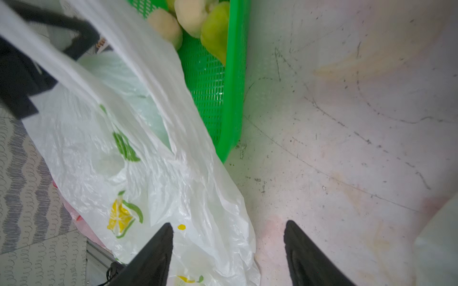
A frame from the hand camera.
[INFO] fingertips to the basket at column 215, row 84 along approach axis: 0.24 meters
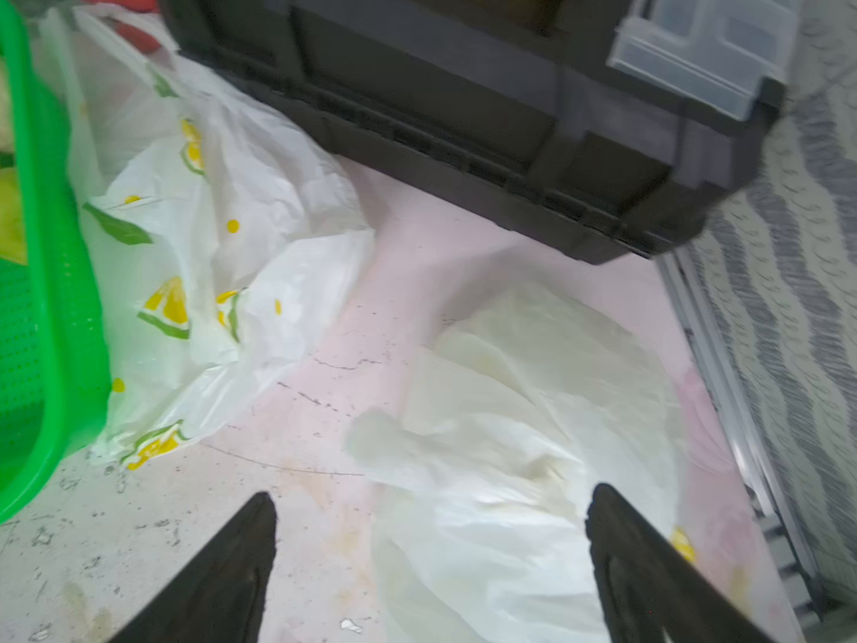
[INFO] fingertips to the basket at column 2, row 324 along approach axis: 0.22 meters
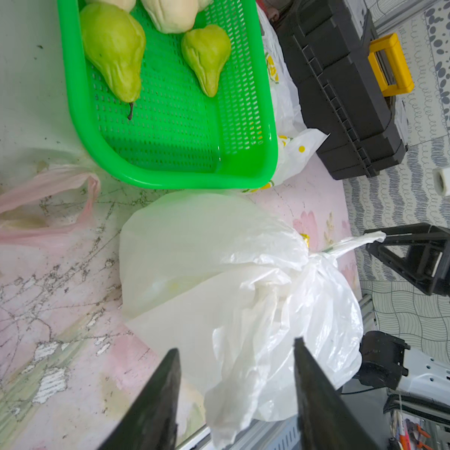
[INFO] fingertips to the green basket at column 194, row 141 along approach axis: 0.34 meters
